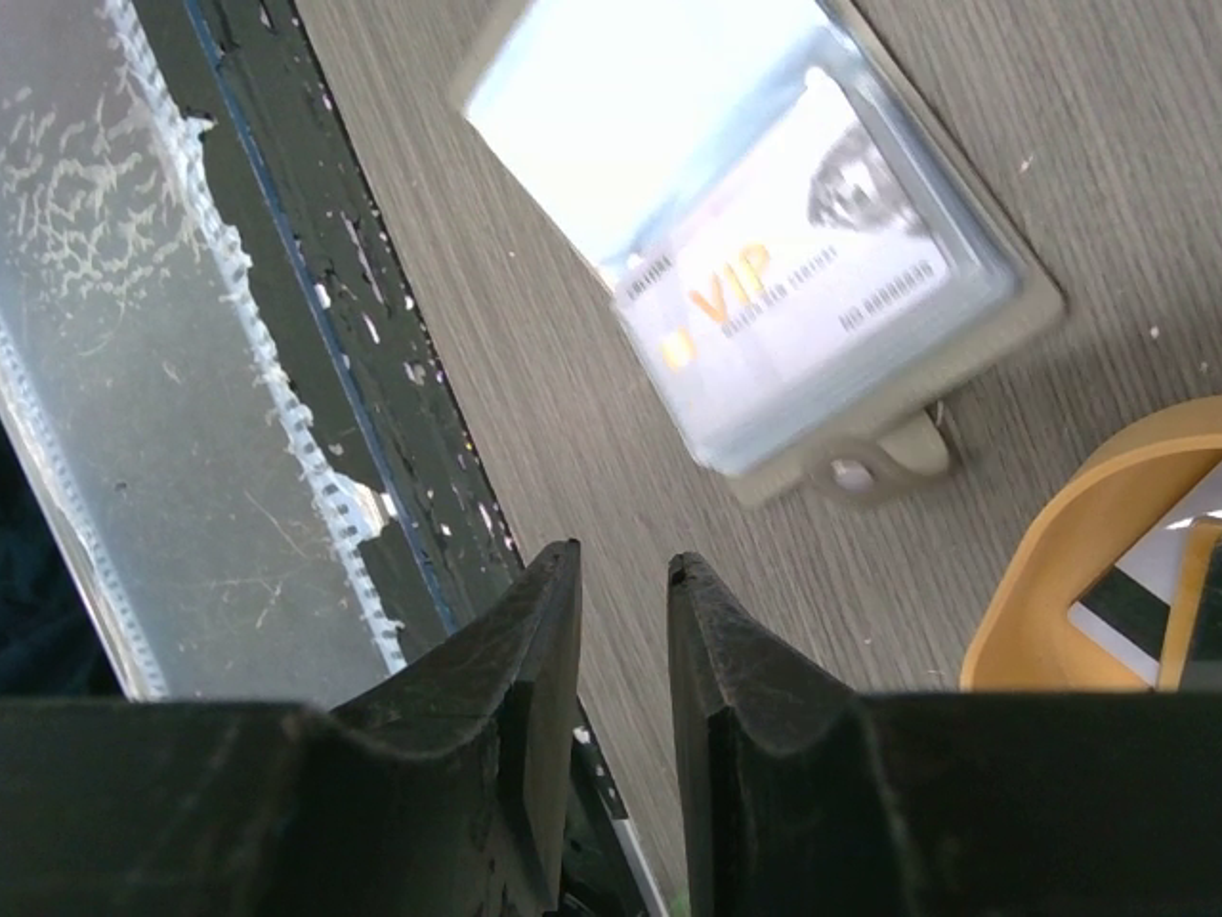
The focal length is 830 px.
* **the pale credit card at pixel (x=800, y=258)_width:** 53mm
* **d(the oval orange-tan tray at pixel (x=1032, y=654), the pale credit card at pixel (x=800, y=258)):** 108mm
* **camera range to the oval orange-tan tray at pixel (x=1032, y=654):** 193mm
